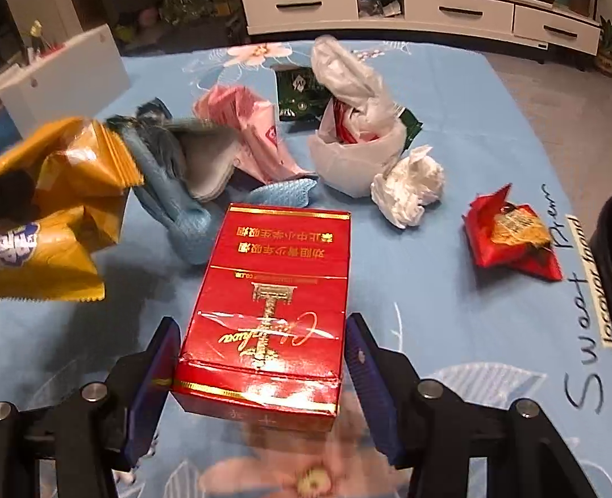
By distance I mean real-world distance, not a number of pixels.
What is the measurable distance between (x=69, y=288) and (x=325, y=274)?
99 mm

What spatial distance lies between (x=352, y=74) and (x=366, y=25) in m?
1.673

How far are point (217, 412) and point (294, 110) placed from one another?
10.37 inches

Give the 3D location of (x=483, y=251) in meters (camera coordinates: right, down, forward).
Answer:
(0.094, 0.002, 0.168)

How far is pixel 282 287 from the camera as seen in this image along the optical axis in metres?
0.119

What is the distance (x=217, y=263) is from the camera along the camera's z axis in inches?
4.92

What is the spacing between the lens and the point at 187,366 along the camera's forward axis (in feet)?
0.337

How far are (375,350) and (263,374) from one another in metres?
0.035

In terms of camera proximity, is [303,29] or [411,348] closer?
[411,348]

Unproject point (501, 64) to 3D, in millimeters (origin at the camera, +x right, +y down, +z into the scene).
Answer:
(1012, -893, 1387)

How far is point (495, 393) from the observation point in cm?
15.2

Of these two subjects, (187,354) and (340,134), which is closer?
(187,354)

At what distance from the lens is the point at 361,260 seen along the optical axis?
216mm

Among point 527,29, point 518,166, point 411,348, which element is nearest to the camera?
point 411,348

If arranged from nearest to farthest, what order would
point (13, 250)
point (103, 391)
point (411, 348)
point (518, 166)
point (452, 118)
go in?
point (103, 391) < point (13, 250) < point (411, 348) < point (518, 166) < point (452, 118)

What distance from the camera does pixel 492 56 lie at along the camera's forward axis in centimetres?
145.1

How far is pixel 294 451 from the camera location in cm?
14.8

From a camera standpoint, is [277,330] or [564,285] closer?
[277,330]

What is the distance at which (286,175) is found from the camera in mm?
230

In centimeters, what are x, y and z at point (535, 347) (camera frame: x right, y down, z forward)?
(13.2, 5.6, 16.3)

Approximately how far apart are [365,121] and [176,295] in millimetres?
162

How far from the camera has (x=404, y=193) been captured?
8.47 inches

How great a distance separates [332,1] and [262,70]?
4.647 ft
